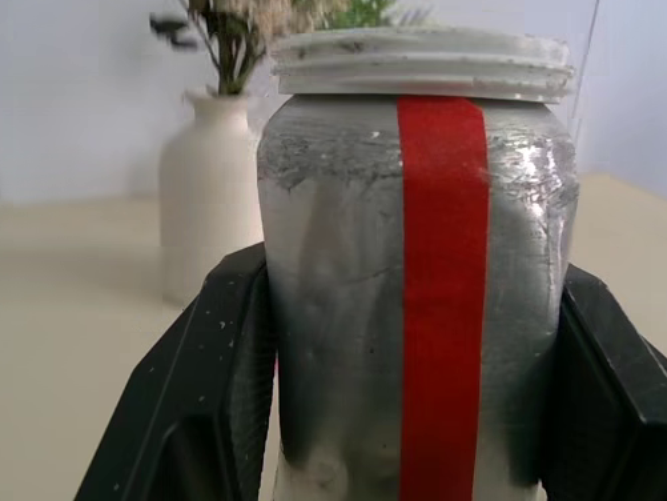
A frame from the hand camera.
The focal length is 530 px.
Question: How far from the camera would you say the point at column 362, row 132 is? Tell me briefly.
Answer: The point at column 362, row 132 lies at roughly 0.063 metres from the camera.

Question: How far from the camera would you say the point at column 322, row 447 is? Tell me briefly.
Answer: The point at column 322, row 447 lies at roughly 0.076 metres from the camera.

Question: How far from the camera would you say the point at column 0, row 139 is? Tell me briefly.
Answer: The point at column 0, row 139 lies at roughly 0.503 metres from the camera.

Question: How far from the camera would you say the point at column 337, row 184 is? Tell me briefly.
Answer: The point at column 337, row 184 lies at roughly 0.064 metres from the camera.

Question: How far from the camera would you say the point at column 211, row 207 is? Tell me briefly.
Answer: The point at column 211, row 207 lies at roughly 0.351 metres from the camera.

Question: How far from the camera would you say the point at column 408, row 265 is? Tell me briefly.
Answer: The point at column 408, row 265 lies at roughly 0.063 metres from the camera.

